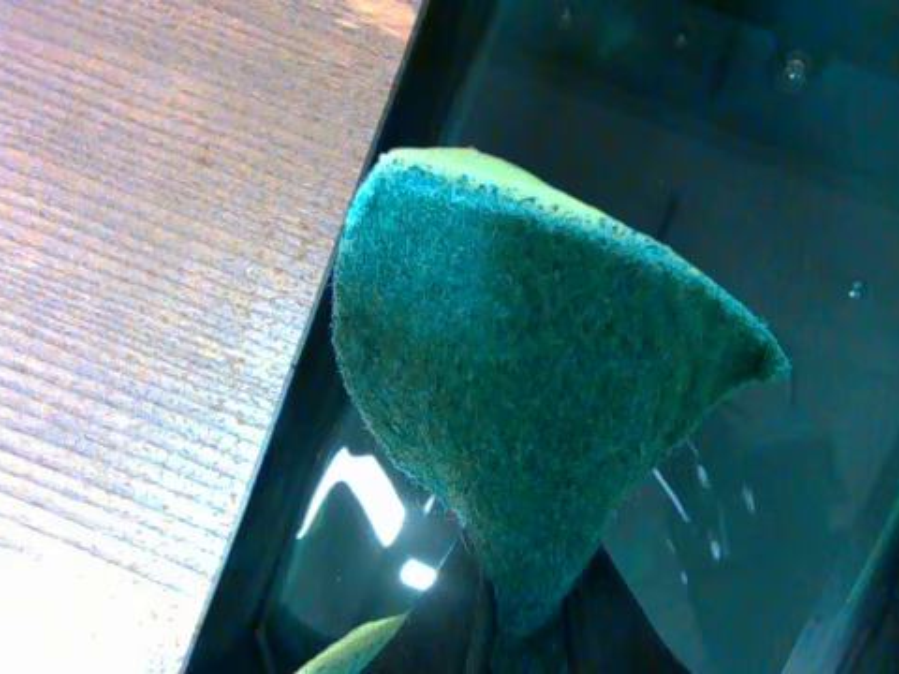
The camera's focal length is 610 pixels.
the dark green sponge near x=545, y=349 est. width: 0.051 meters.
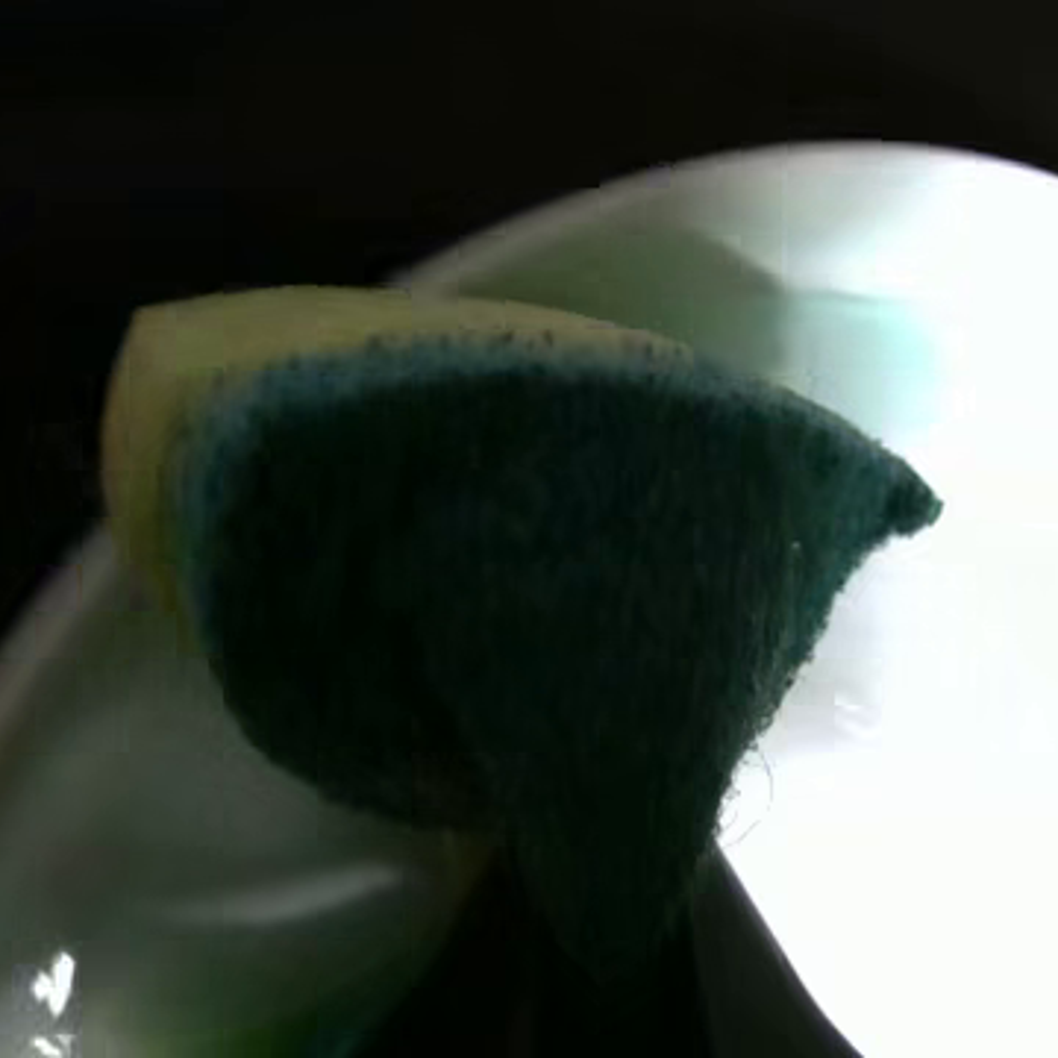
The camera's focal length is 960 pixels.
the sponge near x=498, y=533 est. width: 0.065 meters.
